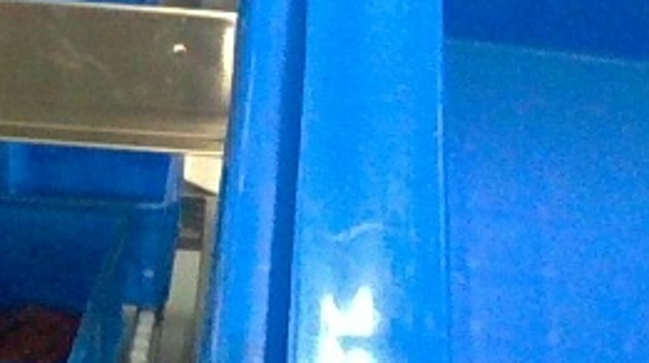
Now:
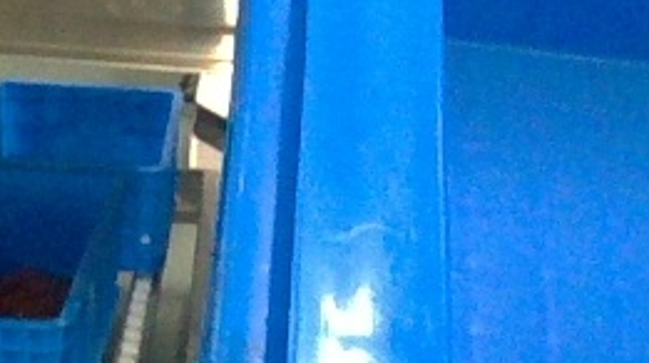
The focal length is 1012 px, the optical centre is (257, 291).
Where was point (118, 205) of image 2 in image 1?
[122, 246]
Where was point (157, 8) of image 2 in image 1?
[160, 95]
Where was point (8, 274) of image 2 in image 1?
[16, 310]
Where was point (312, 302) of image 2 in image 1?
moved
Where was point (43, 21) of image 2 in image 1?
[51, 106]
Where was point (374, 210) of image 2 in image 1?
moved
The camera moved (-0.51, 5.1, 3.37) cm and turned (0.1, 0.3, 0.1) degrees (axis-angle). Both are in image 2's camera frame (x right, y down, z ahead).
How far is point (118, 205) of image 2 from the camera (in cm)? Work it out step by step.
Match in image 1: (122, 246)
Lens distortion: small
Corrected for the turn = (122, 246) rotated by (-0.1, -0.3, -0.1) degrees = (117, 248)
Shift in y = 248 - 205 = 43 px
Pixels from centre = 248 - 291 = -43 px
Depth = (focal length · move down - pixels from centre · move ahead) / shift = (1012 · 5.1 - (-43) · 3.37) / 43 = (5161.2 - (-144.91)) / 43 = 5306.11 / 43 = 123.4 cm
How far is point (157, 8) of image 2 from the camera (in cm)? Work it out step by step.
Match in image 1: (160, 95)
Lens distortion: small
Corrected for the turn = (160, 95) rotated by (-0.1, -0.3, -0.1) degrees = (154, 97)
Shift in y = 97 - 8 = 89 px
Pixels from centre = 97 - 291 = -194 px
Depth = (focal length · move down - pixels from centre · move ahead) / shift = (1012 · 5.1 - (-194) · 3.37) / 89 = (5161.2 - (-653.78)) / 89 = 5814.98 / 89 = 65.3 cm
